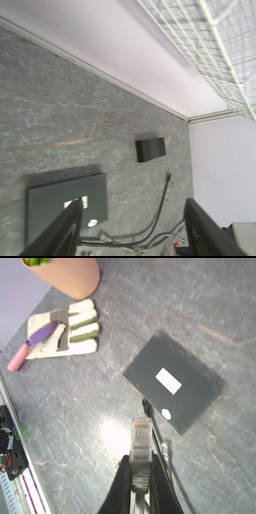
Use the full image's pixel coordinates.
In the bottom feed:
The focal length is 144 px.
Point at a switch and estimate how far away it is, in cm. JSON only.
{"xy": [173, 386], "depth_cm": 26.4}
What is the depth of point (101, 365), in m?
0.35
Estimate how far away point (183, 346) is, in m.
0.29
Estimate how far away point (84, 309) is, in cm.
37.3
